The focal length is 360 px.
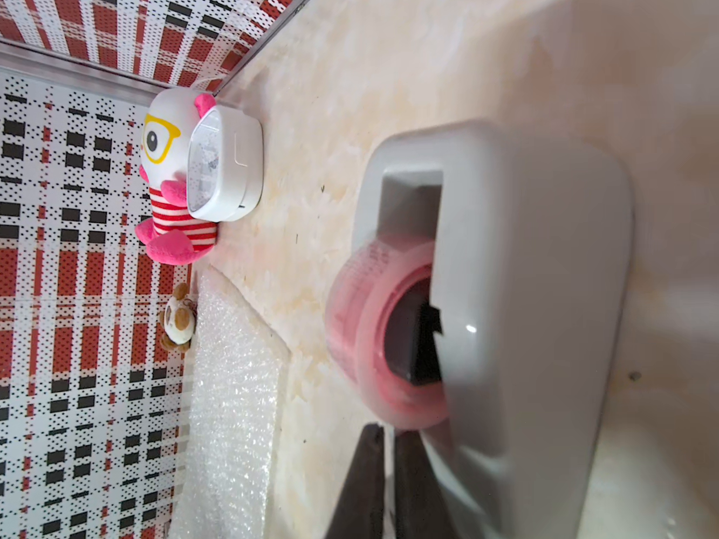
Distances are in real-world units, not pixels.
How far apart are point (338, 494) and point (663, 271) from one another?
0.088 m

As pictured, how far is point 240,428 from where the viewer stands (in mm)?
349

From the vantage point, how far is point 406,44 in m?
0.173

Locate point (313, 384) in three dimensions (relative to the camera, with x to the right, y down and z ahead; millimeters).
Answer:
(-28, 67, 237)

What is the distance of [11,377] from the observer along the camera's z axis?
597 millimetres

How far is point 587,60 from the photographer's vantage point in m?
0.098

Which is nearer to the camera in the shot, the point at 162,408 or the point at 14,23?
the point at 14,23

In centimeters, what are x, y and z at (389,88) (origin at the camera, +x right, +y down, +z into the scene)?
(1.6, -8.8, 18.2)

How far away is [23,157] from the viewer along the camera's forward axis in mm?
567

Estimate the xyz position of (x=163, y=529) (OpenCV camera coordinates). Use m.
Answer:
(-0.368, 0.456, 0.743)

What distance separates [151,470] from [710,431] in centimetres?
84.7

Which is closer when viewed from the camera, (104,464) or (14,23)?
(14,23)

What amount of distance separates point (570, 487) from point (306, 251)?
196 mm

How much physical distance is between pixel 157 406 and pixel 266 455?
529 millimetres

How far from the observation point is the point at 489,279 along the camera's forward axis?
71 mm

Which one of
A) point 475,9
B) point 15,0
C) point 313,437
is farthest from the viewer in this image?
point 15,0

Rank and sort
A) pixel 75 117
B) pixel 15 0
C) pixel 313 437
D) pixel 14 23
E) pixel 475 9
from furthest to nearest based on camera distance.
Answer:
pixel 75 117
pixel 14 23
pixel 15 0
pixel 313 437
pixel 475 9

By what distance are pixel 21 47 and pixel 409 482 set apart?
0.740 metres

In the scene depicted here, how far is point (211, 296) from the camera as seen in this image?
1.441 ft

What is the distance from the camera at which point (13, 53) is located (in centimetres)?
52.3

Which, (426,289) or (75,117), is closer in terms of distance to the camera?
(426,289)

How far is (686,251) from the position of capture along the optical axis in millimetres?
80

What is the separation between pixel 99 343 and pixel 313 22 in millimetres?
624
